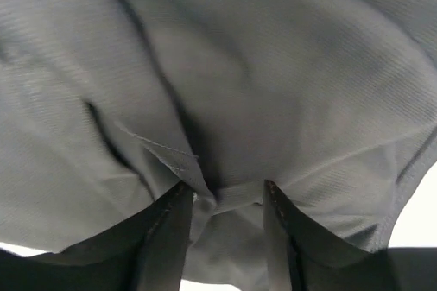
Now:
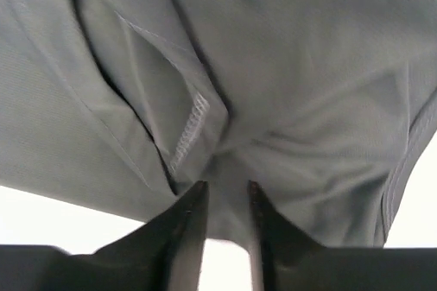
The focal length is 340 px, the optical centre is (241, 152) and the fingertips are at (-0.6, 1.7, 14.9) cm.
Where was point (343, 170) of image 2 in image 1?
[335, 225]
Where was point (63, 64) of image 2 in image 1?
[74, 147]
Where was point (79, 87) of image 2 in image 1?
[88, 164]
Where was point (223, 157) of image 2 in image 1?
[222, 215]
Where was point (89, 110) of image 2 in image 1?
[95, 180]
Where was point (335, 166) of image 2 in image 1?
[329, 221]
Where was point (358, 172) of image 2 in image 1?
[350, 225]
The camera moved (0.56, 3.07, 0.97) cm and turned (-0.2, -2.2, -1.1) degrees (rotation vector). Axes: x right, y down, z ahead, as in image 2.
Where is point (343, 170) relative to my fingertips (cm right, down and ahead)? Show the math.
In image 1: (335, 225)
Lens distortion: small
Without the rotation = (335, 225) rotated by (0.2, 2.2, 1.1) degrees = (348, 227)
Parallax in y = 227 - 170 = 57 px
Pixels from centre = 227 - 152 = 75 px
Depth = (focal length * move down - pixels from centre * move ahead) / parallax = (340 * 3.07 - 75 * 0.97) / 57 = (1043.8 - 72.75) / 57 = 971.05 / 57 = 17.0 cm
Right of the camera = (x - centre x) * depth / focal length = (343 - 241) * 17.0 / 340 = 5.1 cm
Down from the camera = (y - centre y) * depth / focal length = (170 - 152) * 17.0 / 340 = 0.9 cm
Offset = (right, down, depth) - fingertips = (5.1, 0.9, 17.0) - (-0.6, 1.7, 14.9) = (5.7, -0.8, 2.1) cm
If I closed now, would that point be between the fingertips? no
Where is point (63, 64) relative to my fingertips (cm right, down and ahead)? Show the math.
In image 1: (74, 147)
Lens distortion: small
Without the rotation = (74, 147) rotated by (0.2, 2.2, 1.1) degrees = (90, 143)
Parallax in y = 143 - 64 = 79 px
Pixels from centre = 143 - 152 = -9 px
Depth = (focal length * move down - pixels from centre * move ahead) / parallax = (340 * 3.07 - (-9) * 0.97) / 79 = (1043.8 - (-8.73)) / 79 = 1052.53 / 79 = 13.3 cm
Right of the camera = (x - centre x) * depth / focal length = (63 - 241) * 13.3 / 340 = -7.0 cm
Down from the camera = (y - centre y) * depth / focal length = (64 - 152) * 13.3 / 340 = -3.4 cm
Offset = (right, down, depth) - fingertips = (-7.0, -3.4, 13.3) - (-0.6, 1.7, 14.9) = (-6.4, -5.1, -1.6) cm
If I closed now, would that point be between the fingertips? no
